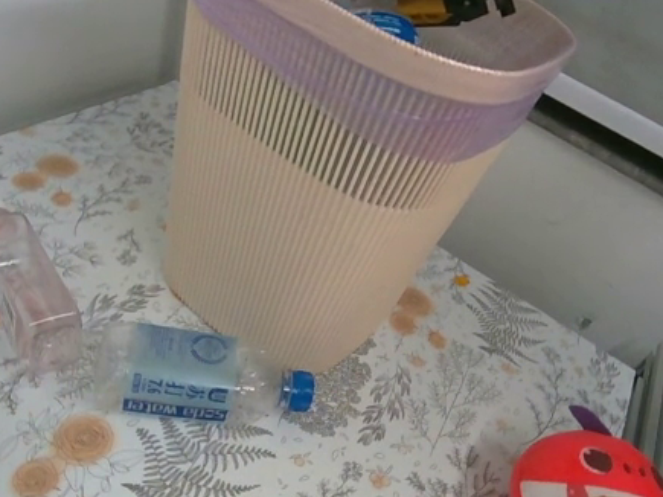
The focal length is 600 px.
### With the origin at the bottle at (156,369) and x increasing to the right in the image, is the red plush shark's x coordinate positive or negative?
positive

### In a Ken Burns effect going from the red plush shark to the bottle at (156,369), does the view drift right or left?
left

### Sweeping upward from the bottom border of the picture, would the bottle at (156,369) be reached before the red plush shark?
no

